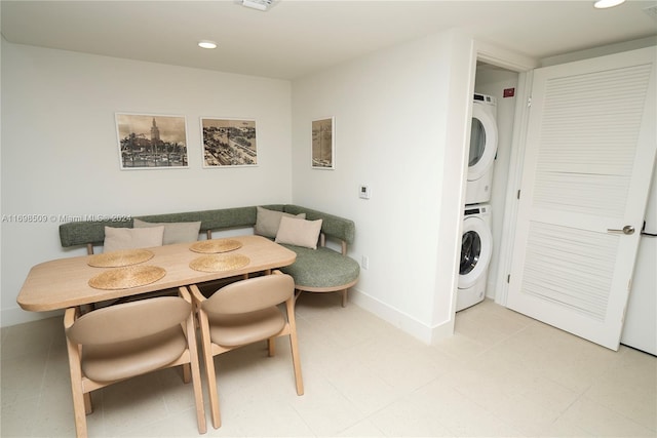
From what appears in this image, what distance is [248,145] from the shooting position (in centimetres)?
383

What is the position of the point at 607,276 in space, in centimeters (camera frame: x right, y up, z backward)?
(209, -43, -249)

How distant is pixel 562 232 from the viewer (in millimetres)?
2719

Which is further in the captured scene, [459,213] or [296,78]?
[296,78]

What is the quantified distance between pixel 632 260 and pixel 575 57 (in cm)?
161

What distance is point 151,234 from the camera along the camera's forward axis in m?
2.98

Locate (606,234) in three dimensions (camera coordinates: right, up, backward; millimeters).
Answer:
(2066, -115, -2473)

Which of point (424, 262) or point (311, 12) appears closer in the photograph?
point (311, 12)

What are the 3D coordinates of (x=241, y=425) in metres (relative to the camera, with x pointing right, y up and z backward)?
(-0.47, -1.12, -1.81)

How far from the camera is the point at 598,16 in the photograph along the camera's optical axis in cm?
194

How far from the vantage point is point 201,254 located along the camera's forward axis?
2369 mm

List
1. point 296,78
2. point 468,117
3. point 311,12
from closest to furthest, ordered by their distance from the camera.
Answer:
1. point 311,12
2. point 468,117
3. point 296,78

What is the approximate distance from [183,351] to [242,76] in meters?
2.96

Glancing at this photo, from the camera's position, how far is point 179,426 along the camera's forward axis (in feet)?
5.92

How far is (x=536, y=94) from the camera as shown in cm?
276

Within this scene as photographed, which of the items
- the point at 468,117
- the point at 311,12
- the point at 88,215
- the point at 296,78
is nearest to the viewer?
the point at 311,12

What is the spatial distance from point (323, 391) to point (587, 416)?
1.51m

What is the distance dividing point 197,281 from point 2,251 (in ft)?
6.88

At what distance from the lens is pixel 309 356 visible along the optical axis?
7.91 feet

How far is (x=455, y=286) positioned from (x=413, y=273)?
1.14 feet

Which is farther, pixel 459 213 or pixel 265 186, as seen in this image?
pixel 265 186

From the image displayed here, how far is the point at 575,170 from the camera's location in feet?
8.49

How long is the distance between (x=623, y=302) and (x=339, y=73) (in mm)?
2958
